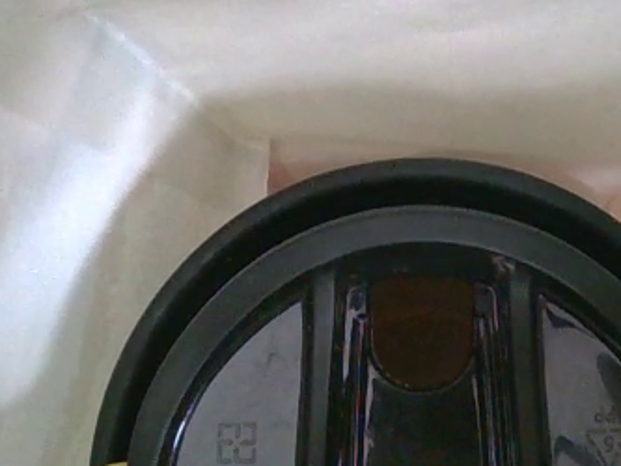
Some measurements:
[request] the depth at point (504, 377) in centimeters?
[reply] The photo places point (504, 377) at a depth of 8.3 centimetres.
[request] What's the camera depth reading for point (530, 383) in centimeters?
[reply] From the lens, point (530, 383) is about 8.2 centimetres away.
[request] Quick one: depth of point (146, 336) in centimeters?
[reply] The camera is separated from point (146, 336) by 9.6 centimetres.
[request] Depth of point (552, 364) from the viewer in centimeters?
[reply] From where the picture was taken, point (552, 364) is about 8.3 centimetres away.
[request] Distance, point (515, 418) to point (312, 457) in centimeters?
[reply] Point (515, 418) and point (312, 457) sit about 2.4 centimetres from each other.
